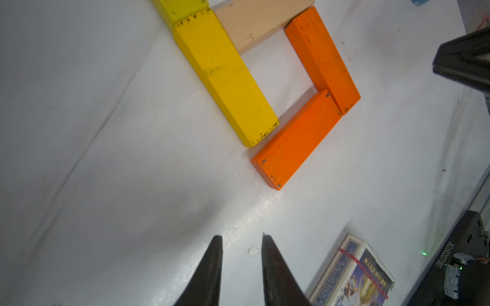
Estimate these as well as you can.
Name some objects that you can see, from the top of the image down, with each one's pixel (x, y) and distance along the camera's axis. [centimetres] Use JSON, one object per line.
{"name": "natural wooden block", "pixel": [247, 23], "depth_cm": 12.4}
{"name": "orange wooden block", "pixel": [307, 33], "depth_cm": 14.1}
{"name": "yellow wooden block", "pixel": [200, 36], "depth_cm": 11.1}
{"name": "orange wooden block", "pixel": [277, 162], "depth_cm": 12.9}

